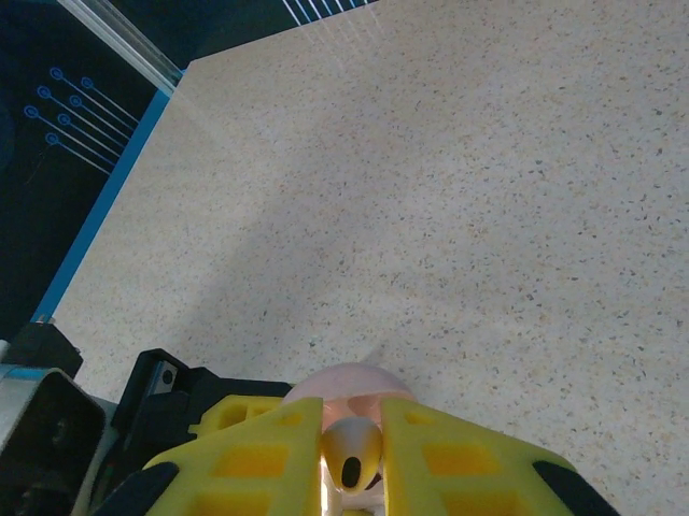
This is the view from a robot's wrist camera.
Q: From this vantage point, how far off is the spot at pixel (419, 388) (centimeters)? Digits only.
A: 28.1
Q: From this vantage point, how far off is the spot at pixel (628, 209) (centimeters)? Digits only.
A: 26.2
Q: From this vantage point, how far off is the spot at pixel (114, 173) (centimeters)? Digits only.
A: 71.9
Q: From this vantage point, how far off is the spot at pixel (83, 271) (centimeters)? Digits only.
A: 59.9
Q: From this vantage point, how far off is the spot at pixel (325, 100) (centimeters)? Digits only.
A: 47.7
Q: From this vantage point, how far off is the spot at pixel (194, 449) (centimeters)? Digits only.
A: 6.7
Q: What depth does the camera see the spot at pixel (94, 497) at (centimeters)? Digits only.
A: 14.6
